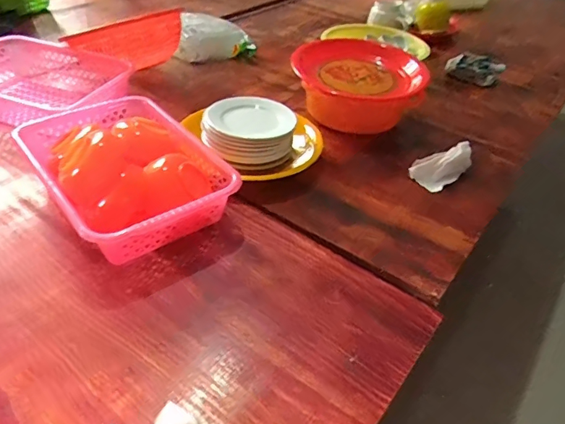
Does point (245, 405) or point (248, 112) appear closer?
point (245, 405)

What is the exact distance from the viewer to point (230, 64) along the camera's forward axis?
1.141 meters

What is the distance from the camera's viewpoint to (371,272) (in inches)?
24.74

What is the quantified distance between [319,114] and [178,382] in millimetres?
582

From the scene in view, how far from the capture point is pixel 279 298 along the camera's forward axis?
580mm

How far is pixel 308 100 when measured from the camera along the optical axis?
3.036ft

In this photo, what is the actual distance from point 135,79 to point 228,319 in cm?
72.9

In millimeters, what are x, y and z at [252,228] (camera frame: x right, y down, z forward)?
(-42, 24, 671)

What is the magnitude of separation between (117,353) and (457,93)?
960mm

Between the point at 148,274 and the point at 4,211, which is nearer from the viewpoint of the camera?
the point at 148,274

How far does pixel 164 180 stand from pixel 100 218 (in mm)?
92

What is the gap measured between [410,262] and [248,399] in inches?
11.17

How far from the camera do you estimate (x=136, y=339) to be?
51.9 centimetres

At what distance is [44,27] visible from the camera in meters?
1.310

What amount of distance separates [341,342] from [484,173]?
44.4 cm

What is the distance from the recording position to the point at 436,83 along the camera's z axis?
3.691ft

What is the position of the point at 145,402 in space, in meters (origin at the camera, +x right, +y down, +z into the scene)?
(-0.136, 0.189, 0.470)

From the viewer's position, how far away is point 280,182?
29.84 inches

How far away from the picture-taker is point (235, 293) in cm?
58.0

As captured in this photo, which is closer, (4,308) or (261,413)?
(261,413)

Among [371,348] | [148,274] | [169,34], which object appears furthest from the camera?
[169,34]

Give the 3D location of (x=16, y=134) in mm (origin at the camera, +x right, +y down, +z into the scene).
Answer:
(-377, -110, 672)

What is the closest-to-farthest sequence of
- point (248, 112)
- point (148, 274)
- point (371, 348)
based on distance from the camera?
1. point (371, 348)
2. point (148, 274)
3. point (248, 112)
